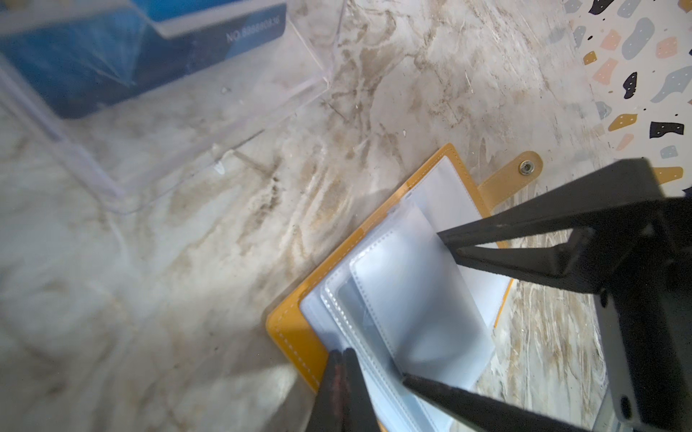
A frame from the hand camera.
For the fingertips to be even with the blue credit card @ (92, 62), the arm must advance 1.3 centimeters.
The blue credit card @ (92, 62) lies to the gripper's left.
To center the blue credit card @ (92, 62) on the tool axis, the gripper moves 6.3 centimeters left and 9.5 centimeters up.
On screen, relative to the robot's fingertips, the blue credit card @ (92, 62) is higher.
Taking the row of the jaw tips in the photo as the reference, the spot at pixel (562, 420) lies below it.
